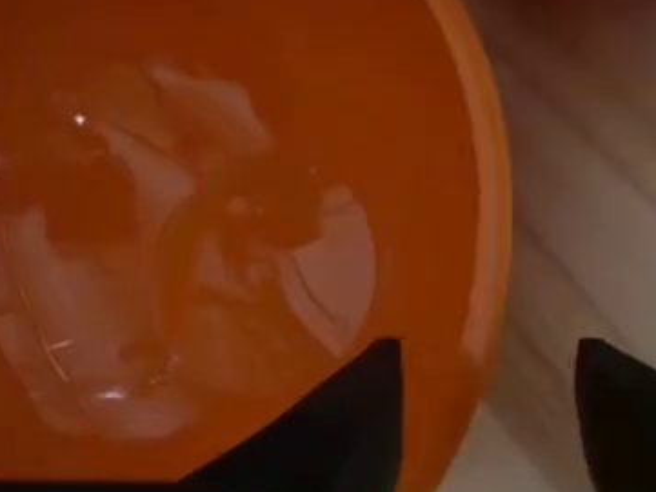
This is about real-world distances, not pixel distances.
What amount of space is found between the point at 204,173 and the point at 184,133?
15 mm

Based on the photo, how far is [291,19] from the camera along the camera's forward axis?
0.605ft

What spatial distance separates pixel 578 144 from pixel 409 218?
0.081 metres

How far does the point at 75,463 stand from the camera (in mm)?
198

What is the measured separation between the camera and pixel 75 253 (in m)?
0.220

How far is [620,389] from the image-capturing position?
7.7 centimetres

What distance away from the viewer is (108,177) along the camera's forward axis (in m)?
0.222

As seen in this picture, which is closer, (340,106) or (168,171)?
(340,106)

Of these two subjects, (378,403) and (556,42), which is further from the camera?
(556,42)

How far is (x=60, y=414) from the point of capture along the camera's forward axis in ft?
0.679

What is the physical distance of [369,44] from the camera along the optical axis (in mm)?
168

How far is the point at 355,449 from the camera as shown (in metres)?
0.068

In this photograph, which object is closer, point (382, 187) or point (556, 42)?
point (382, 187)

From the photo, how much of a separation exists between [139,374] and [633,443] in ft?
0.551

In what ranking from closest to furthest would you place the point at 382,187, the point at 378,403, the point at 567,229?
1. the point at 378,403
2. the point at 382,187
3. the point at 567,229

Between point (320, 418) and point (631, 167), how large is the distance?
169 mm

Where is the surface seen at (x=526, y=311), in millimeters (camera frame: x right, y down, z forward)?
(71, 23, 201)

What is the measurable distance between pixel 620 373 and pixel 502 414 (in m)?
0.125

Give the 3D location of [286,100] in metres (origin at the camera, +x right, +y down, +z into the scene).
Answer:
(-0.013, -0.047, 0.197)

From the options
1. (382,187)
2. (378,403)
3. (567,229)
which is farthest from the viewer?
(567,229)

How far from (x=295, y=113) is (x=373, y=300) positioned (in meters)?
0.067

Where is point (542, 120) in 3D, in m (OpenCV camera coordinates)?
(0.080, -0.047, 0.209)

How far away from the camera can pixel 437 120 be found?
0.151 metres
